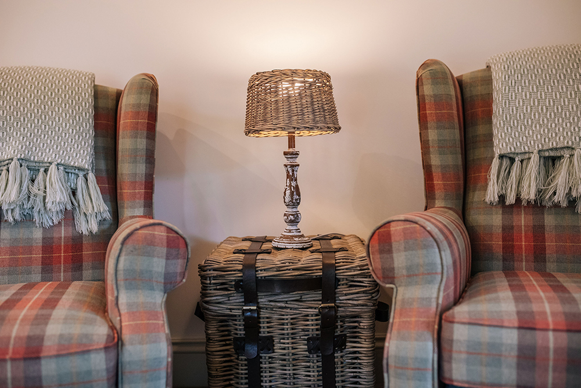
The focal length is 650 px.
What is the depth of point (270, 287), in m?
1.504
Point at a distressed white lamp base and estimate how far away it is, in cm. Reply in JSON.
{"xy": [292, 205], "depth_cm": 168.6}
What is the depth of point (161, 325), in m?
1.277
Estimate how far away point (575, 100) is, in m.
1.533
